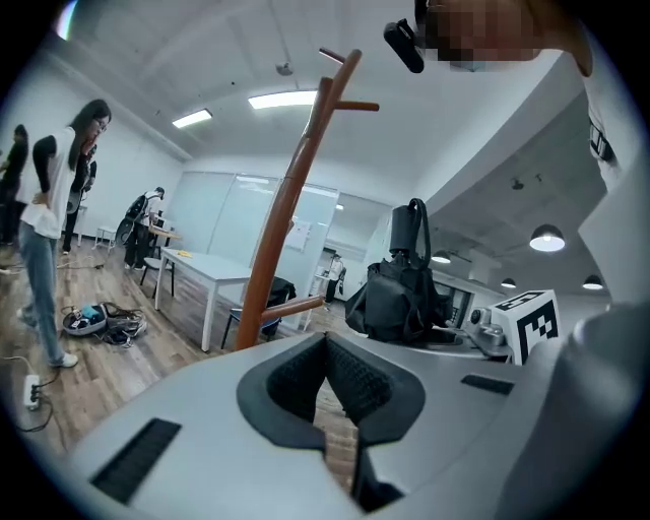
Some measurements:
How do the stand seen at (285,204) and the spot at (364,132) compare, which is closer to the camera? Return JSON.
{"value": "stand seen at (285,204)"}
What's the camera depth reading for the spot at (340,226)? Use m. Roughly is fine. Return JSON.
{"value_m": 4.9}
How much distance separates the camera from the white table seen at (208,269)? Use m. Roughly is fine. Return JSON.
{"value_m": 1.4}
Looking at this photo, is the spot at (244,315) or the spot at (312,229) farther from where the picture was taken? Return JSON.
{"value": "spot at (312,229)"}
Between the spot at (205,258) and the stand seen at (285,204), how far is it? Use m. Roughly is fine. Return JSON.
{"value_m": 2.3}
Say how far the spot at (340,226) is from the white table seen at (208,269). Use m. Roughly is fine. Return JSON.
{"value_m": 4.1}
